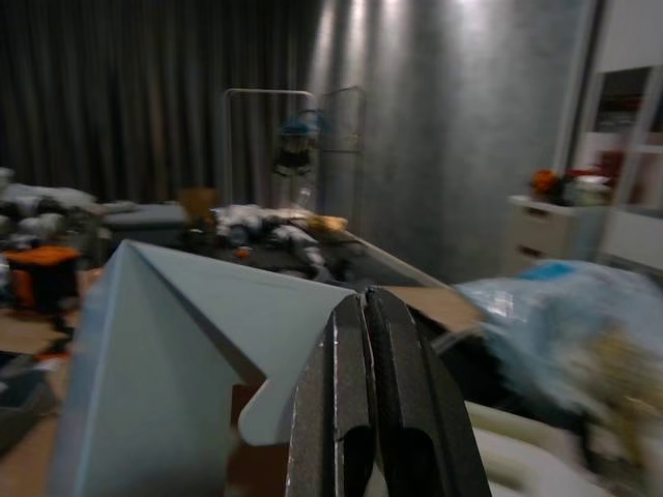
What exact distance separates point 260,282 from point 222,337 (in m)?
0.017

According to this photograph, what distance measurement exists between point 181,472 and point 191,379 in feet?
0.073

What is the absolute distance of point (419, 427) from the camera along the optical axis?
0.067 meters

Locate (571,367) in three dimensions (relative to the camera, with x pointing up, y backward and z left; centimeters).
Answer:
(-8.8, -30.1, -17.1)

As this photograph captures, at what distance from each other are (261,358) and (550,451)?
26.1 cm

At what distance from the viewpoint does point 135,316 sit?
0.105m

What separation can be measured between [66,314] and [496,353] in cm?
56.8

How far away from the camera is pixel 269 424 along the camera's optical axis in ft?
0.322

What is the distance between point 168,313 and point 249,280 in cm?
2.2

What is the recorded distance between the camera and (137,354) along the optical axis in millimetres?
104

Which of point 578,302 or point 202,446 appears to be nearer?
point 202,446

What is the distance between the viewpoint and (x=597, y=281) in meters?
0.361

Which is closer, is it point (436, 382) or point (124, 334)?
point (436, 382)

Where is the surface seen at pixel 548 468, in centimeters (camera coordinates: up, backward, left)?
(-13.9, -26.2, -13.5)

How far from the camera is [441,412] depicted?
0.230 feet

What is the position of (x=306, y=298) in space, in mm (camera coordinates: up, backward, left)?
(-14, -109, 6)

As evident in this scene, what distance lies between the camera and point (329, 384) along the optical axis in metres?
0.073

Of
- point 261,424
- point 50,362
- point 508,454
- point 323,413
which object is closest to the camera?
point 323,413

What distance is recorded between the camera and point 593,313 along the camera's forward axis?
0.326 m

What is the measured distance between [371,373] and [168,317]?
5.8 centimetres

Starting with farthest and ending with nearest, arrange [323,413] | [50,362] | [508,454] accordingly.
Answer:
1. [50,362]
2. [508,454]
3. [323,413]

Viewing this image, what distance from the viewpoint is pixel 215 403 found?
11.0cm
